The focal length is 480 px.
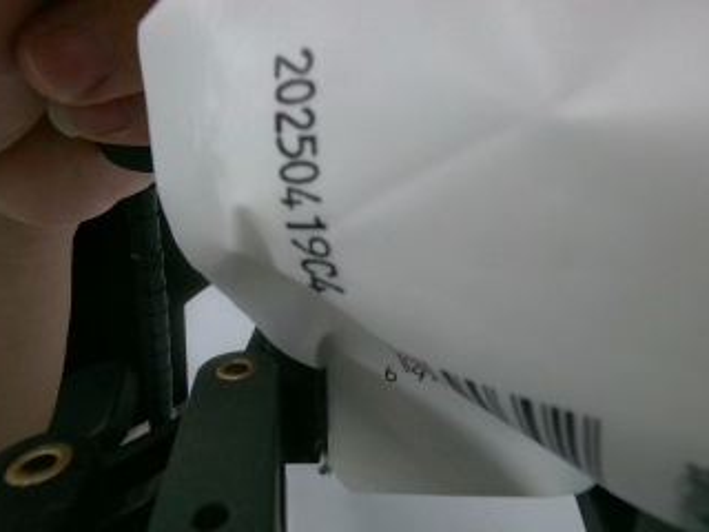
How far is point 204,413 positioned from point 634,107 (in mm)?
67

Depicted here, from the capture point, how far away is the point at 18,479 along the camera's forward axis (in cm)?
6.2

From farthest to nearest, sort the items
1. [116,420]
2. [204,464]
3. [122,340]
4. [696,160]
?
[122,340], [116,420], [204,464], [696,160]

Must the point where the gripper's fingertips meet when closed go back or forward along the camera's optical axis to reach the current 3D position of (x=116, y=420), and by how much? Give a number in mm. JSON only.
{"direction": "forward", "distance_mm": 191}

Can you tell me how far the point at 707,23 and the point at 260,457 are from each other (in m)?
0.067

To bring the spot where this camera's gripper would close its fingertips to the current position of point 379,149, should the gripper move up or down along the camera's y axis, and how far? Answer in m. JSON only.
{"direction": "up", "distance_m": 0.019}

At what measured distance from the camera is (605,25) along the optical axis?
4.0 centimetres

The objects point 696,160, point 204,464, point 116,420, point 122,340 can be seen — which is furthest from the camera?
point 122,340

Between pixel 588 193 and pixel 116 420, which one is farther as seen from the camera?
pixel 116 420

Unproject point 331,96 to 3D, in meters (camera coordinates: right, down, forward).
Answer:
(-0.003, -0.018, 0.053)

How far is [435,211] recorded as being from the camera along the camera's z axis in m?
0.051

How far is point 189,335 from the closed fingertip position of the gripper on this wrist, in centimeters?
32.0

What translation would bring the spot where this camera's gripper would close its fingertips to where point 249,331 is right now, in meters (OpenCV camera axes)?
(-0.087, 0.040, 0.235)

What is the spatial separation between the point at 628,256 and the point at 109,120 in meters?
0.113

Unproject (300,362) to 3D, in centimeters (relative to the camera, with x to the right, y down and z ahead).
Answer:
(-1.0, 1.8, 9.3)

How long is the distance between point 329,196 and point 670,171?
34mm

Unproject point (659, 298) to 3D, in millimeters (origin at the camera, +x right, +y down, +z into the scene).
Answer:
(28, 3, 43)

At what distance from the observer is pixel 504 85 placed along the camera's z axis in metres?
0.044

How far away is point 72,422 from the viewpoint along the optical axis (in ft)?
0.987

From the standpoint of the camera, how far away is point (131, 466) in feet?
0.246

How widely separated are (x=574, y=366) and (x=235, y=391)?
0.173 feet

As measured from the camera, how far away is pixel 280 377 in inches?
3.61

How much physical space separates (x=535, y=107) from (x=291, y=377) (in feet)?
0.220

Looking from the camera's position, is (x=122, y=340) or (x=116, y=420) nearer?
(x=116, y=420)

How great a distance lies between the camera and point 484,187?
0.047 metres

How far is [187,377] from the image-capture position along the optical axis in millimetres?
358

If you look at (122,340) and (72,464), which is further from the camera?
(122,340)
